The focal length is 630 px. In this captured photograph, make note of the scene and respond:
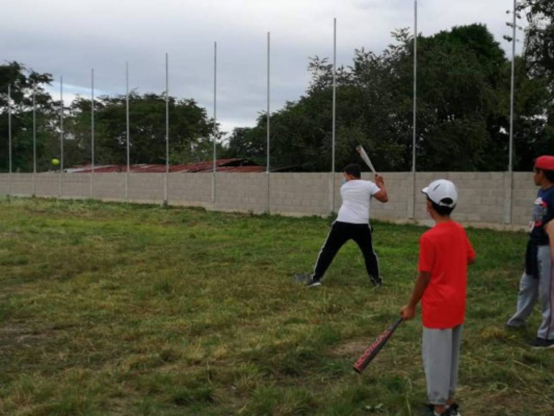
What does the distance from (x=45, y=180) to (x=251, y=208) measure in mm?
17024

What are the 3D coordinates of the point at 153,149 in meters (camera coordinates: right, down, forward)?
(-9.58, -4.49, 48.56)

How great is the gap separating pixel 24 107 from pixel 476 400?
48.0 metres

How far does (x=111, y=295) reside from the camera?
7.27m

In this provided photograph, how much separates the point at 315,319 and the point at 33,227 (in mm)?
11808

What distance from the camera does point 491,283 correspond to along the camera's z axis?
8156 mm

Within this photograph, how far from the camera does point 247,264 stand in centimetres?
973

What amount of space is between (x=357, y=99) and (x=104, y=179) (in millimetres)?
12840

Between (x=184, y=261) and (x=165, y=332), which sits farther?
(x=184, y=261)

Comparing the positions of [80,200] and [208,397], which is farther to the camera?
[80,200]

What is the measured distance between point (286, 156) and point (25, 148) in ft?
80.3

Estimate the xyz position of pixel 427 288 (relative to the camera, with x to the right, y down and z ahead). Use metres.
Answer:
(0.86, 0.46, 3.60)

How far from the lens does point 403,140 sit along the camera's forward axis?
27.3 m

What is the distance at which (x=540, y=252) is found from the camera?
522cm

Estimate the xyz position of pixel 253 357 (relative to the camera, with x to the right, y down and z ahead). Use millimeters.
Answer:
(-179, 1136, 4758)

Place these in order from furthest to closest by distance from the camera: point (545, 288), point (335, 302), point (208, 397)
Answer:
1. point (335, 302)
2. point (545, 288)
3. point (208, 397)

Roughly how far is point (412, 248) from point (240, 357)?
26.2 feet

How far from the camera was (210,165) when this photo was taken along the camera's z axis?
33.4 m

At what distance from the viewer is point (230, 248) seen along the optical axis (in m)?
11.9

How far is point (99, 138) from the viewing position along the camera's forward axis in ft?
162

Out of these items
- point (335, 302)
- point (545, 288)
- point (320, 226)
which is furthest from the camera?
point (320, 226)

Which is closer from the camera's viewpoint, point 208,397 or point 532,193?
point 208,397

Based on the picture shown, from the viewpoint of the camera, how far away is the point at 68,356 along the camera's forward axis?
16.1 ft
